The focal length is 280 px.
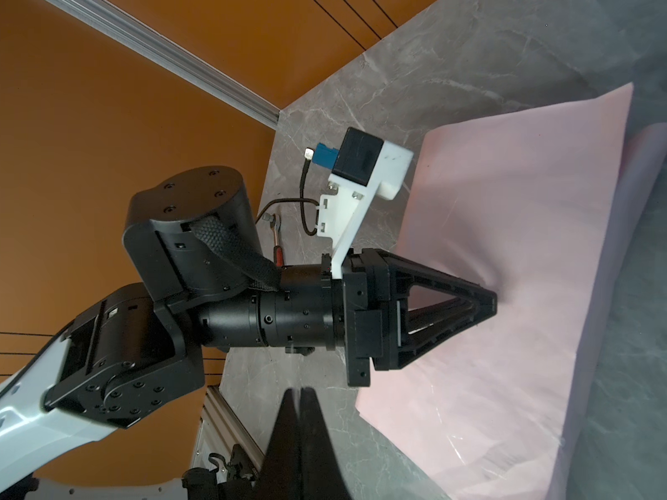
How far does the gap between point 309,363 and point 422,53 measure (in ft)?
1.547

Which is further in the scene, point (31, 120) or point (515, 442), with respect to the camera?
point (31, 120)

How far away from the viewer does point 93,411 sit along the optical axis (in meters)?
0.158

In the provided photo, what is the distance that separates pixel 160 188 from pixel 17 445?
0.566ft

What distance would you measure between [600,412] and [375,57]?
517mm

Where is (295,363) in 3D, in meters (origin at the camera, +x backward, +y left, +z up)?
(-0.479, 0.068, -0.181)

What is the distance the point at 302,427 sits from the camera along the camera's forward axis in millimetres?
74

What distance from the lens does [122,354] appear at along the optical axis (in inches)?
6.11

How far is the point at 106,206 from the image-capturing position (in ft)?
1.816

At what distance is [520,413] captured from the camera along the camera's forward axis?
19.1 centimetres

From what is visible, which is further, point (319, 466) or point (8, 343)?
point (8, 343)

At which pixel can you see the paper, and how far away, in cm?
[515,217], 21.7 cm

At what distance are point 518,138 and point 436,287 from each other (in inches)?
5.09

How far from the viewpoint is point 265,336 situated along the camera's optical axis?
0.631 feet

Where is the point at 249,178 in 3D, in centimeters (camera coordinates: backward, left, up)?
(-75.3, 23.6, 18.8)

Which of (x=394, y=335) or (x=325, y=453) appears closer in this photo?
(x=325, y=453)

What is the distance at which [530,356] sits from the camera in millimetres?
195

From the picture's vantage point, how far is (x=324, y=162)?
19.1 cm
